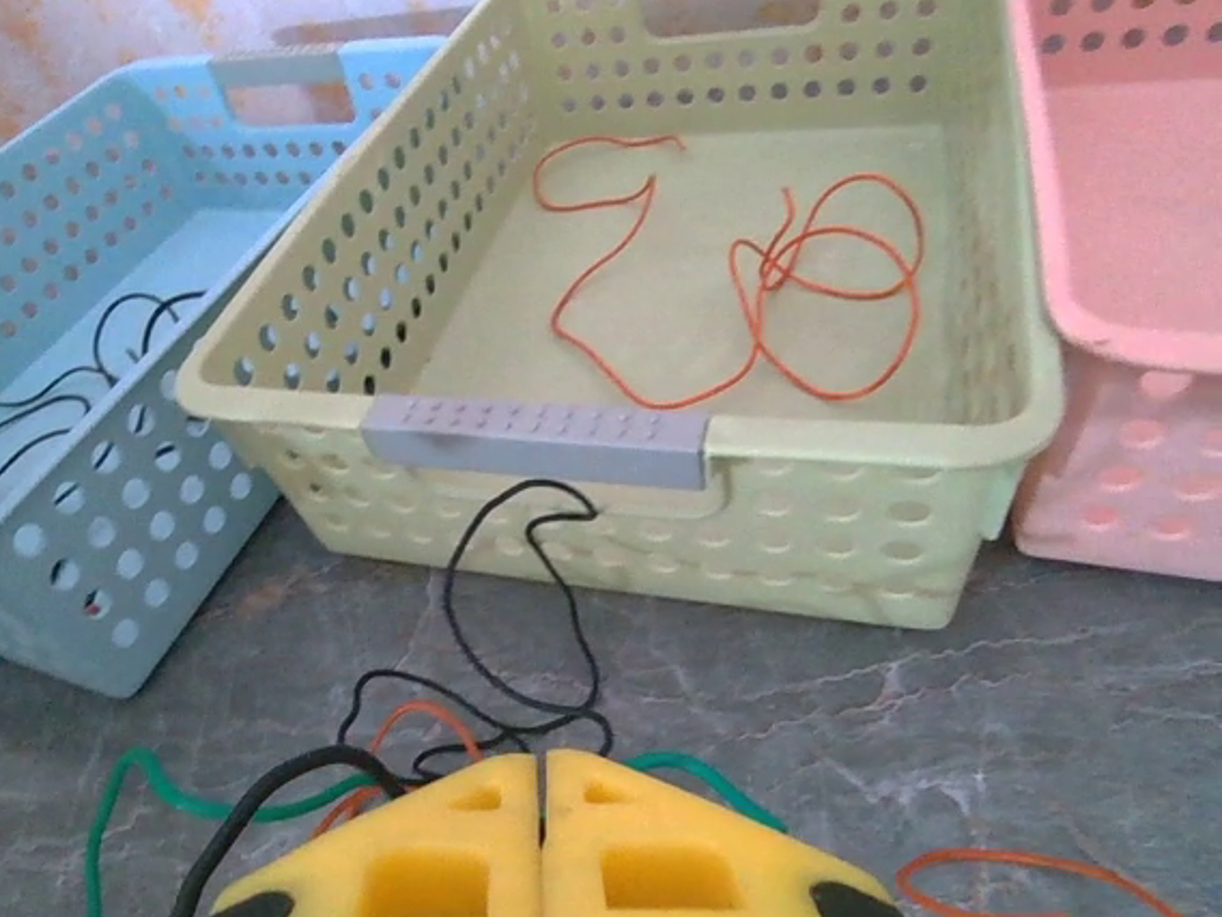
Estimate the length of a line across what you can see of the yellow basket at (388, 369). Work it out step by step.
Real span ~ 20.6 cm
Edges: (235, 297), (1038, 297)
Span in pixels = 1038 - 235 = 803 px
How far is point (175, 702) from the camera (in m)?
0.259
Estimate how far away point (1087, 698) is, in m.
0.200
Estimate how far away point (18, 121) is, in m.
0.603
